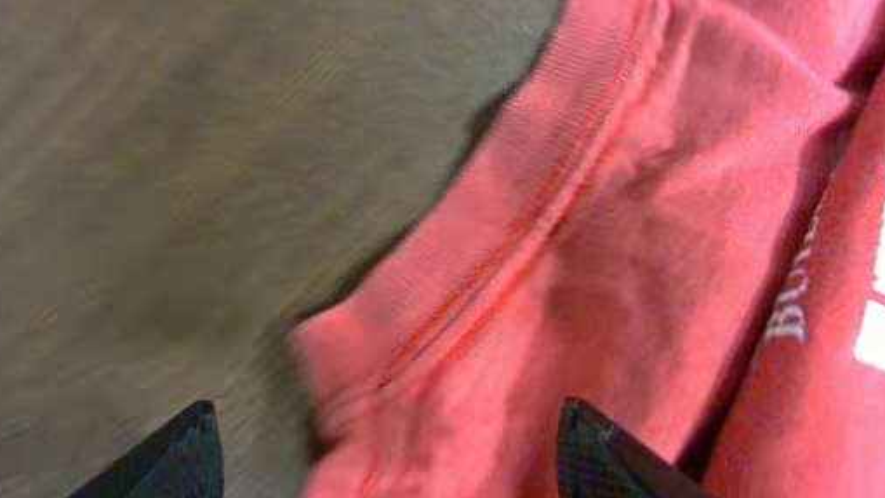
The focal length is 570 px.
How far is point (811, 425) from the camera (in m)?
0.121
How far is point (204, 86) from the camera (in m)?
0.122
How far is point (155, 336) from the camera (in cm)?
11.7
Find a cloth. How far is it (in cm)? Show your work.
Location: (583, 279)
Endpoints: (492, 131), (761, 326)
Size in pixels = √((761 - 492)² + (326 - 131)²) = 332 px
Actual size ≈ 7.9 cm
Depth = focal length × actual size / size in pixels = 570 × 7.9 / 332 = 13.6 cm
